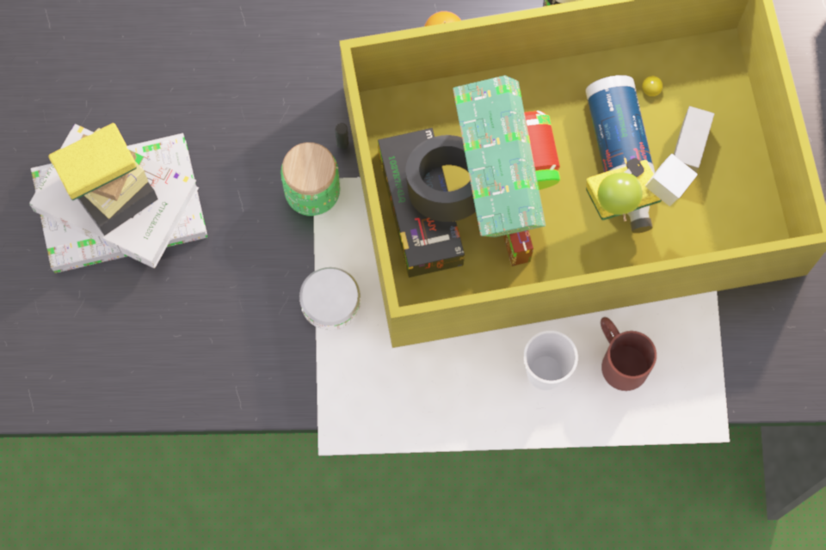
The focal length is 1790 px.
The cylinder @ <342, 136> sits 2.54 m from the camera.
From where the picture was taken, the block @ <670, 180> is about 2.42 m away.
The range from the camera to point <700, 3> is 2.53 m.
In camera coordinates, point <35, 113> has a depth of 2.61 m.
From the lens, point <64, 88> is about 2.62 m away.
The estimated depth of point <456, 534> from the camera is 3.34 m.
